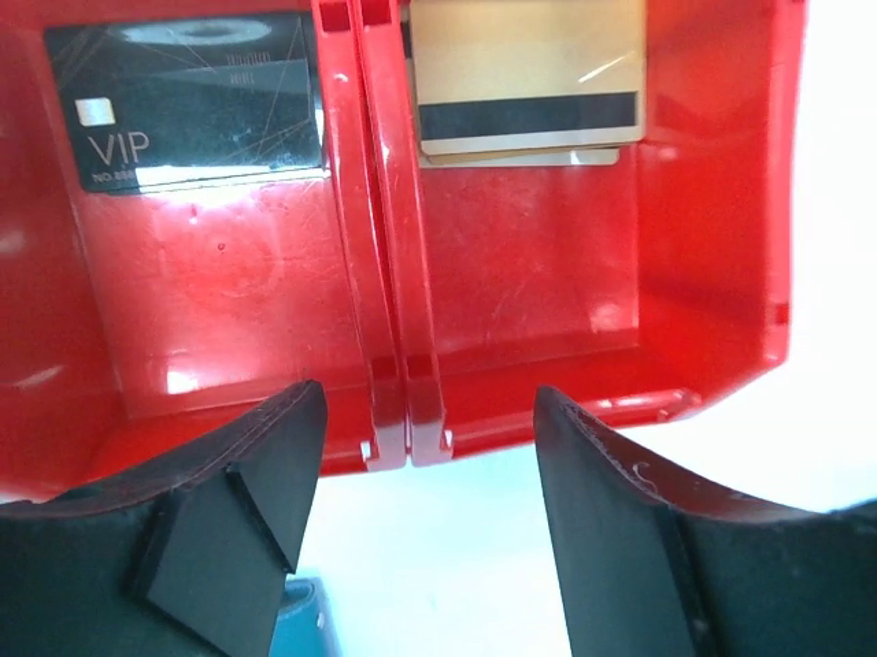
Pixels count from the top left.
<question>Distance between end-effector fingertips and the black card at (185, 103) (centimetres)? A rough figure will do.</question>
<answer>14 cm.</answer>
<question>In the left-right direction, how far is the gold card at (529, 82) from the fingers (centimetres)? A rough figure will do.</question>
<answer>4 cm to the right.</answer>
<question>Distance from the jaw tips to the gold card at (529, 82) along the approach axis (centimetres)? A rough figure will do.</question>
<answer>13 cm.</answer>
